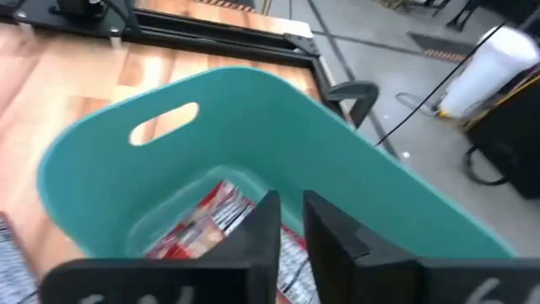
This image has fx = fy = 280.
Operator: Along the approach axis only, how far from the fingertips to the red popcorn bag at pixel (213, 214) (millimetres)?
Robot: around 97 mm
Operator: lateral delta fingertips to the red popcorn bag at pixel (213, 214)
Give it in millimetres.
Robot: 55 mm to the left
